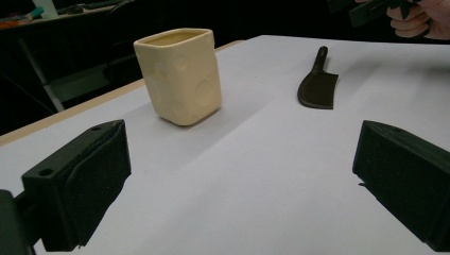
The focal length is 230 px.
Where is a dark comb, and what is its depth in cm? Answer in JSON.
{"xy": [318, 84], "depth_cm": 36.2}
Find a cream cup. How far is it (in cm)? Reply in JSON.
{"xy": [180, 74], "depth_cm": 27.2}
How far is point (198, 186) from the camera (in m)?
0.226
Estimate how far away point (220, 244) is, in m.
0.174
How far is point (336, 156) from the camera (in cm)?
23.9
